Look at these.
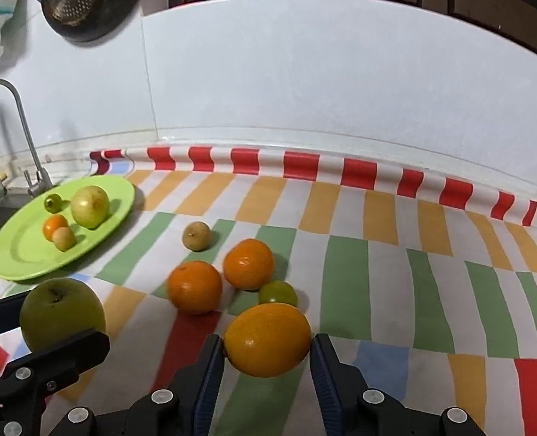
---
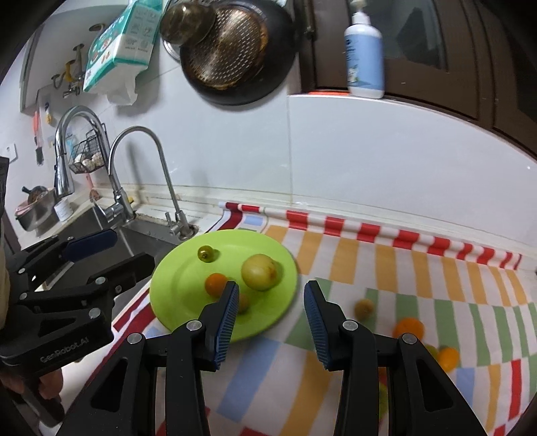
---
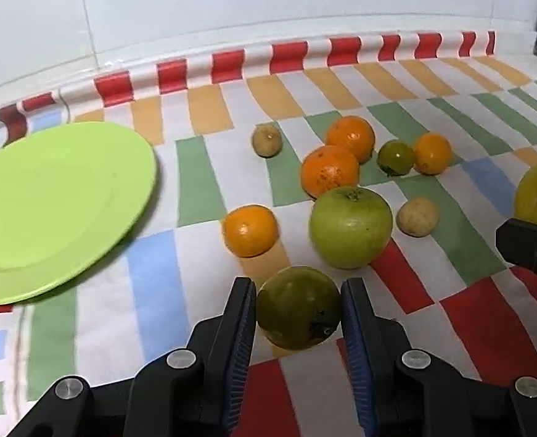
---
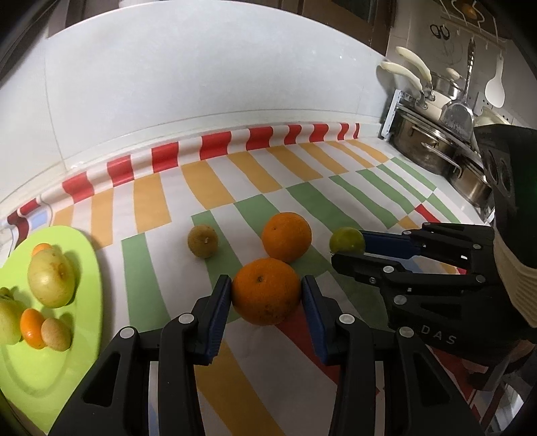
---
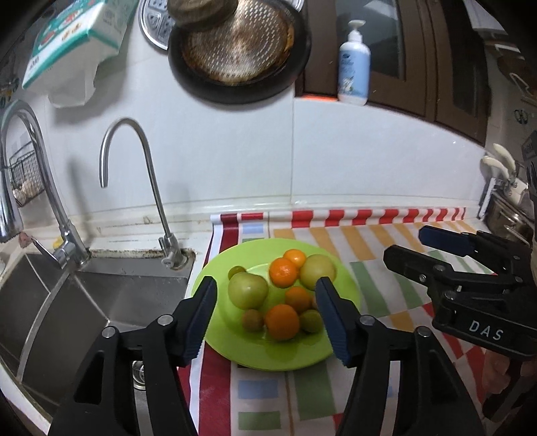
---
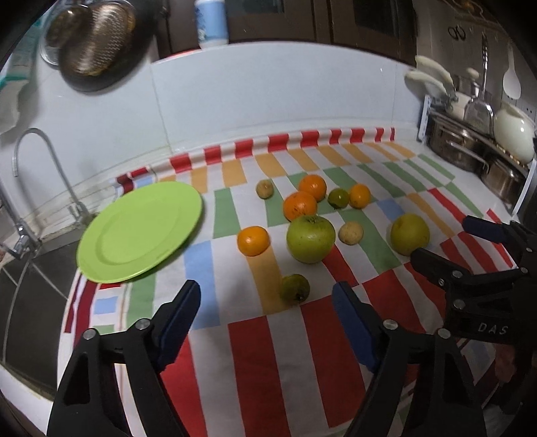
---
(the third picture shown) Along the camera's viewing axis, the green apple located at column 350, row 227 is 20.5 cm out.
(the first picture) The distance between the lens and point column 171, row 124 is 40.6 cm.
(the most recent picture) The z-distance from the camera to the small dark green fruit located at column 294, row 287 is 16.9 cm.
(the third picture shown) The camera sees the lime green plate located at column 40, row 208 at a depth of 27.4 cm.
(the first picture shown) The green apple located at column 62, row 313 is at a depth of 10.4 cm.
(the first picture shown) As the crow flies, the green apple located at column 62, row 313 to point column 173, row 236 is 18.2 cm.
